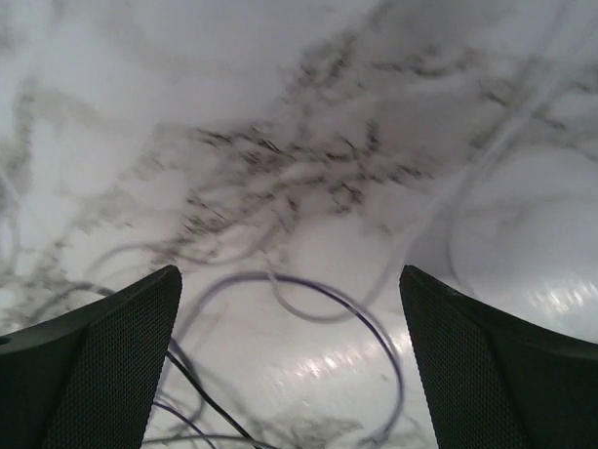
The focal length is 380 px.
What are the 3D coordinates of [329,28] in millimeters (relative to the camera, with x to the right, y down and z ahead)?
(11, -69, 135)

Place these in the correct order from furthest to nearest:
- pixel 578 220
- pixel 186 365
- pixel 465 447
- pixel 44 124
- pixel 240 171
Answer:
1. pixel 186 365
2. pixel 44 124
3. pixel 240 171
4. pixel 578 220
5. pixel 465 447

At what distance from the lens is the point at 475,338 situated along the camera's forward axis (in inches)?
3.39

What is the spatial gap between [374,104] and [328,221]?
0.048 metres

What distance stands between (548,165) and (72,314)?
150mm

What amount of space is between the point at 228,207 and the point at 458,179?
0.309ft

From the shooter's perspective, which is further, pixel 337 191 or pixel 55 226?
pixel 55 226

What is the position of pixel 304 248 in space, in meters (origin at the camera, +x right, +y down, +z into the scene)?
(0.002, 0.010, 0.164)

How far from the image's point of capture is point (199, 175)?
169 mm

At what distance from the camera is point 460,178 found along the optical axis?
0.138 m

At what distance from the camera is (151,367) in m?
0.116

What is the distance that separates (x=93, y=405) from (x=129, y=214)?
11.9 centimetres

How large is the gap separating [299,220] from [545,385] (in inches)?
4.36

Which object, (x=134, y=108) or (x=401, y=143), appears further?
(x=134, y=108)

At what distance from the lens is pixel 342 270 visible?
162mm

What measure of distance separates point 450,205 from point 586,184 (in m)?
0.043

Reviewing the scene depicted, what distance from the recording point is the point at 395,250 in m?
0.153

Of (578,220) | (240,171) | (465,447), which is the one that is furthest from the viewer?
(240,171)

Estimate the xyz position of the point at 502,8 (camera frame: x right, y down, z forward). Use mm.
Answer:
(64, -67, 119)

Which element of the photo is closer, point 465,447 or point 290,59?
point 465,447

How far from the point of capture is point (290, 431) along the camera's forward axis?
20.0 centimetres

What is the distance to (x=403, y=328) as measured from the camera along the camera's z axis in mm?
162

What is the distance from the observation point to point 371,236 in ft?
0.506
